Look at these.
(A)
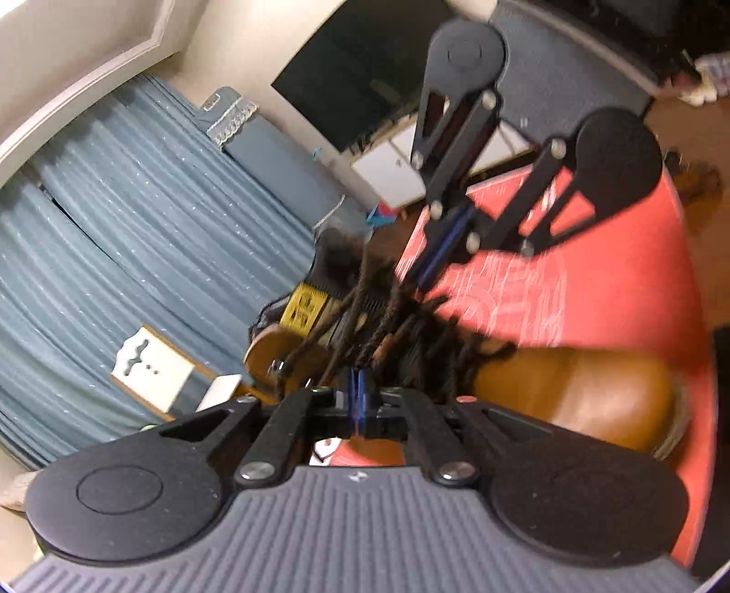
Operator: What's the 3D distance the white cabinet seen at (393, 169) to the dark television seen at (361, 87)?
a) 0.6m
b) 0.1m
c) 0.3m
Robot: a
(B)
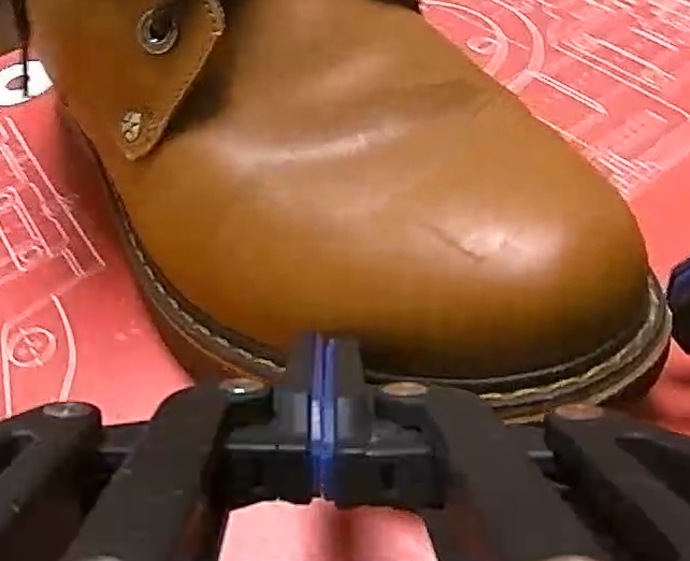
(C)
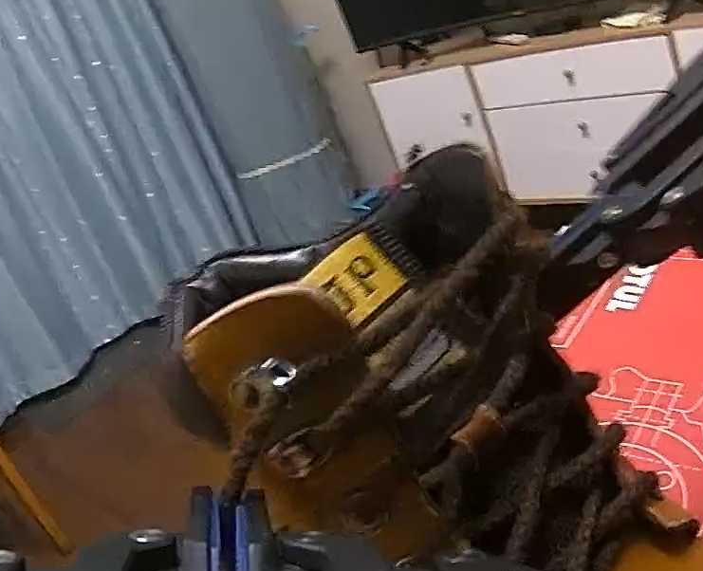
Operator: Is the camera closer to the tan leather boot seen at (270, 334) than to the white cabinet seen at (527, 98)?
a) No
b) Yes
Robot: b
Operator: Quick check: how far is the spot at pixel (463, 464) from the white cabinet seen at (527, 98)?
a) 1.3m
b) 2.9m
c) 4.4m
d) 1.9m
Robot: d
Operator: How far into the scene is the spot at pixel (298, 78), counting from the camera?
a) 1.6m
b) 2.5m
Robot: b
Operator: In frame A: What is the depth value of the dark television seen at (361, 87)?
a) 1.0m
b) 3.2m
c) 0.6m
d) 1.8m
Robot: d
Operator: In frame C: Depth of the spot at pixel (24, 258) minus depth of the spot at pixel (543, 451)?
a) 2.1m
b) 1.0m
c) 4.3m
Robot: a
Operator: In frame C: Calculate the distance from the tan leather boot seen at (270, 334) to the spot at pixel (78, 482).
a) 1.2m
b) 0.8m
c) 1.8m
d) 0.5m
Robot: c
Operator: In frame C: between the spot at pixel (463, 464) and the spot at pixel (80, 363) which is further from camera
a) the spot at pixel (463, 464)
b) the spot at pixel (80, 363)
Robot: b
